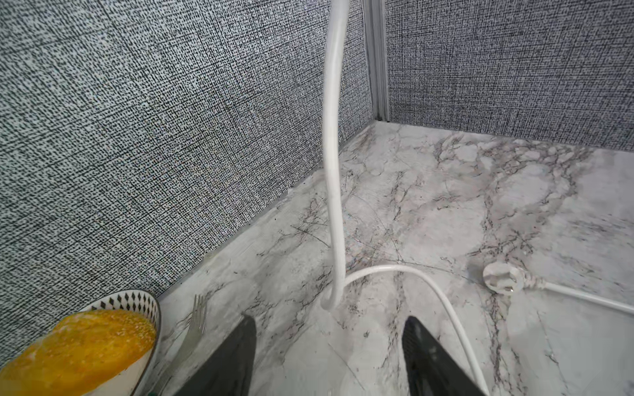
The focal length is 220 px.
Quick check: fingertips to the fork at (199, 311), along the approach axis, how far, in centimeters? To be level with the fork at (199, 311), the gripper must still advance 15.1 centimeters.
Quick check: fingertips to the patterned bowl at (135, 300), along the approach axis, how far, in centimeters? To be level with the patterned bowl at (135, 300), the gripper must still advance 15.9 centimeters.
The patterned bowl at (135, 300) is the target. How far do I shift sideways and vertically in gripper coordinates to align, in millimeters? The alignment correction needed for the patterned bowl at (135, 300) in the gripper frame is 268 millimeters to the left and 171 millimeters down.
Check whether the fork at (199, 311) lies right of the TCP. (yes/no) No
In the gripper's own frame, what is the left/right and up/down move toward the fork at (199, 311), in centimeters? The alignment correction needed for the fork at (199, 311) in the tool frame is 17.6 centimeters to the left and 18.2 centimeters down.
